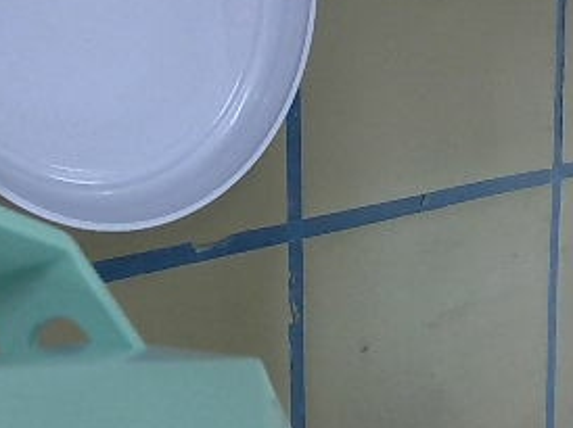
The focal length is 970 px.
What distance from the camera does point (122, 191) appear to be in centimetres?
38.7

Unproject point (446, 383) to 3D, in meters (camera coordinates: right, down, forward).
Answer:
(0.095, 0.101, 0.586)

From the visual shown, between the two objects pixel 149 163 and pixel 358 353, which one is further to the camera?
pixel 358 353

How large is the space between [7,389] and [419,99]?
0.45 meters

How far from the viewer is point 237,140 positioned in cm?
42.1

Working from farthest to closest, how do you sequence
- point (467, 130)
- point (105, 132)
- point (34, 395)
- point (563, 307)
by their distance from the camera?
point (563, 307) → point (467, 130) → point (105, 132) → point (34, 395)

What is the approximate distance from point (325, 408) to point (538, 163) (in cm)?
22.8

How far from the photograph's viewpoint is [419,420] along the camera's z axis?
0.57m

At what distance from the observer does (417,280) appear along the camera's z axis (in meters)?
0.55

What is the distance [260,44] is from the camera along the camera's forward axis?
43.0 centimetres

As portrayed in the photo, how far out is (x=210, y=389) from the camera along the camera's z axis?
0.16 metres

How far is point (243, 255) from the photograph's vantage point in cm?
45.5

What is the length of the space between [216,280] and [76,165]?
100mm

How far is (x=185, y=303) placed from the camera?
433 mm

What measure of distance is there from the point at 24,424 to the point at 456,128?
0.48 metres

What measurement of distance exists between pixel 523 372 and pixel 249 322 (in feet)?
0.84

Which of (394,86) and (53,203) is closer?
(53,203)

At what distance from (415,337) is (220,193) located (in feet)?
0.66

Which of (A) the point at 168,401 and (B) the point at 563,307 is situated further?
(B) the point at 563,307

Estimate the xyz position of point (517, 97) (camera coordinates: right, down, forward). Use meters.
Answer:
(0.141, -0.072, 0.604)

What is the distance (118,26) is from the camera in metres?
0.39

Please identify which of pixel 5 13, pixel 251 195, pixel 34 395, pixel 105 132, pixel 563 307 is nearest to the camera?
pixel 34 395

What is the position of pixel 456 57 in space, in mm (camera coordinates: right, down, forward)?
(96, -89, 555)
